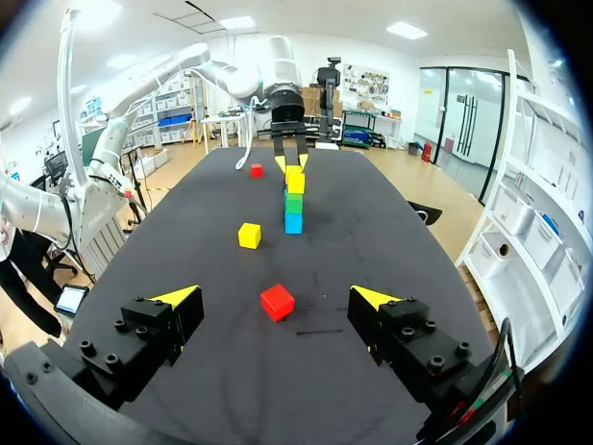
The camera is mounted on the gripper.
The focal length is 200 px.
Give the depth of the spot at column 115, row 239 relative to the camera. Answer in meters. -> approx. 0.517m
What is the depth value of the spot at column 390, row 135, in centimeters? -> approx. 433.1cm
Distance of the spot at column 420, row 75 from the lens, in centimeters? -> approx. 339.1cm
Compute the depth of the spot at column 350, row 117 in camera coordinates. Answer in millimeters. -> approx. 3930mm
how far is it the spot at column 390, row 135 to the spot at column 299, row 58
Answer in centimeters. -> approx. 282.5cm
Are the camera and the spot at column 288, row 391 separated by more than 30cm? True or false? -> false
